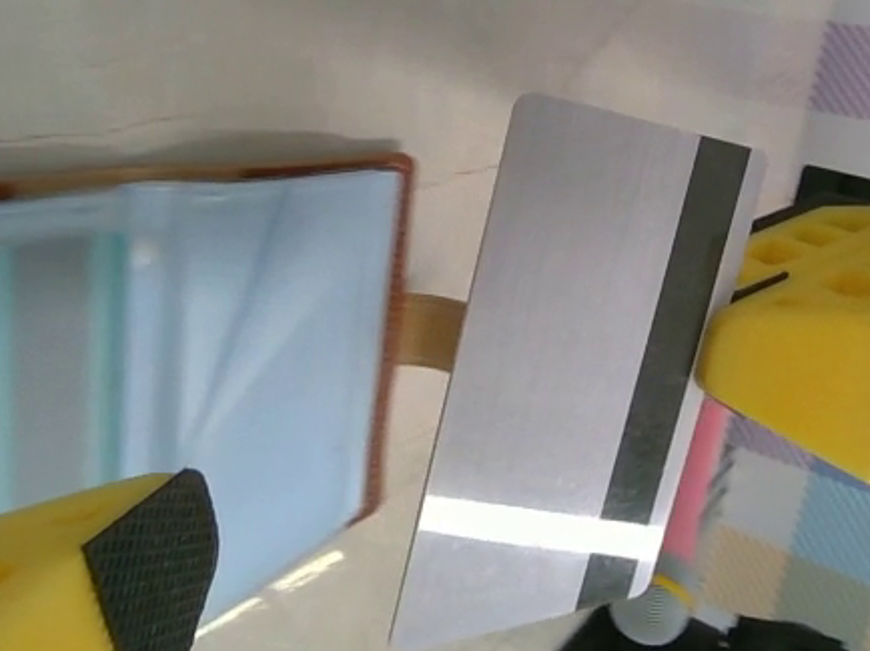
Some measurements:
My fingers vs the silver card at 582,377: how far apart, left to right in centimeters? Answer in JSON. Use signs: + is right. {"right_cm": 0.6}
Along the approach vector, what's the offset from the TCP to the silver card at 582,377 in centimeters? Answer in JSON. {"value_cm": 3.3}
